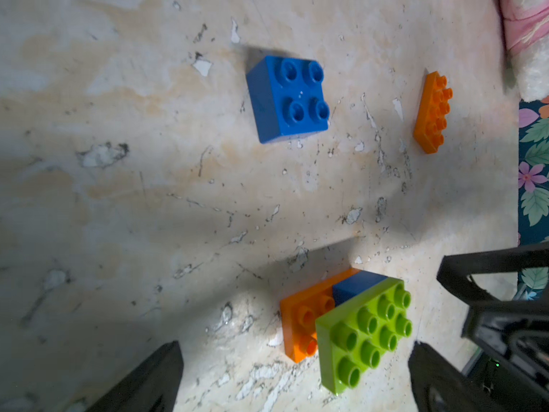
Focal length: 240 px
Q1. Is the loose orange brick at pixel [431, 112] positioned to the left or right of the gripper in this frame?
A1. right

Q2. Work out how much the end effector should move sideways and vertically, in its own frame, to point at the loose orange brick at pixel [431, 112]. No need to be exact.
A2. 12 centimetres to the right / 7 centimetres up

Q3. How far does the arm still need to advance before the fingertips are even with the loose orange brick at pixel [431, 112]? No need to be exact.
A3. about 17 centimetres

